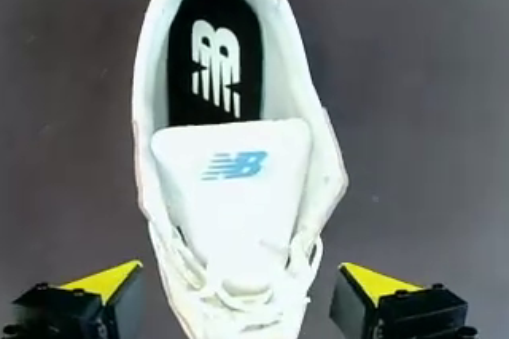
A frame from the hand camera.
Is the 3cm opening of the gripper wide enough for the tongue?
Answer: no
To drag the black insole across to the tongue, does it go up or down in the image?
Answer: down
